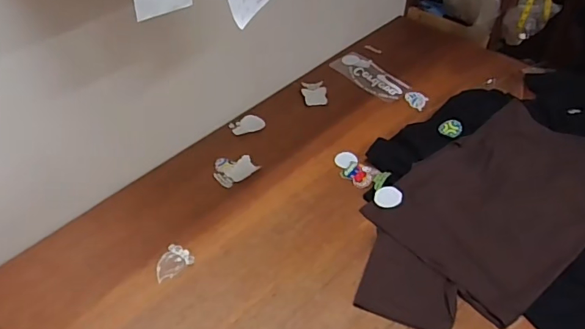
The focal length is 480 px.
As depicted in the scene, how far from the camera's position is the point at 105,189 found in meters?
1.062

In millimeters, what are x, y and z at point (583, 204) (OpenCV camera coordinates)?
(615, 83, 1048)

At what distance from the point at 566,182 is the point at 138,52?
38.10 inches

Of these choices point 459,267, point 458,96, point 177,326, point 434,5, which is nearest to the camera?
point 177,326

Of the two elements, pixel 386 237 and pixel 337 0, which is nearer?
pixel 386 237

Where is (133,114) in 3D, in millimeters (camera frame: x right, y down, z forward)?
(-356, -112, 1046)

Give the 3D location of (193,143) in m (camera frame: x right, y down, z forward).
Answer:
(-0.254, -0.053, 1.202)

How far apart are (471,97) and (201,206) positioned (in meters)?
0.771

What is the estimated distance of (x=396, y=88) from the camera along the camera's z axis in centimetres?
136.8

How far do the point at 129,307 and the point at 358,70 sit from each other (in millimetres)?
921

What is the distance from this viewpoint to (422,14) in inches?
65.94

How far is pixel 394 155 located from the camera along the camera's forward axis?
1.135m

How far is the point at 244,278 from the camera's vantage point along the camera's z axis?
93.3 cm

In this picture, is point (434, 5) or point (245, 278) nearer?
point (245, 278)

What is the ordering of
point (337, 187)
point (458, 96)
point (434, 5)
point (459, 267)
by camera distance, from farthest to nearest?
point (434, 5), point (458, 96), point (337, 187), point (459, 267)

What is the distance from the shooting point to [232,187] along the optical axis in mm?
1098

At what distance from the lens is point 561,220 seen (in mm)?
1022

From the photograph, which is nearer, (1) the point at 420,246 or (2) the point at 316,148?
(1) the point at 420,246

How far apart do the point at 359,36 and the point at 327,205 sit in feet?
2.365

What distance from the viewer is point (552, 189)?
106.7cm

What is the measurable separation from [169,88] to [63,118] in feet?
0.803

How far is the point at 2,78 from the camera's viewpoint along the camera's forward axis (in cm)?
81.3

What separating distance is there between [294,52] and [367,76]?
0.760ft
